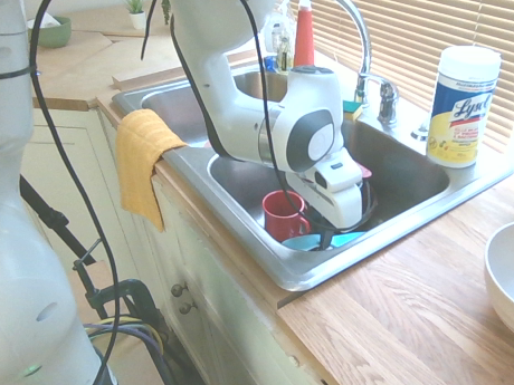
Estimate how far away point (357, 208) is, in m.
0.713
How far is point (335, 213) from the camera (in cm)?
72.2
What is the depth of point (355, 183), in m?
0.703
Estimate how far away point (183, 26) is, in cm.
46.6
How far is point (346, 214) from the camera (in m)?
0.706
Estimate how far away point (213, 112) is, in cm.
61.5
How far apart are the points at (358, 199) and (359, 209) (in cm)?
1.8
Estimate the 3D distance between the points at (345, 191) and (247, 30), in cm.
31.8
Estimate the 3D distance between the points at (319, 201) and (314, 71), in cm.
22.7
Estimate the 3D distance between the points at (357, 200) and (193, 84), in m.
0.301
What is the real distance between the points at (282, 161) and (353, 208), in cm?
16.3
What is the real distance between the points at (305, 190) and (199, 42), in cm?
36.9
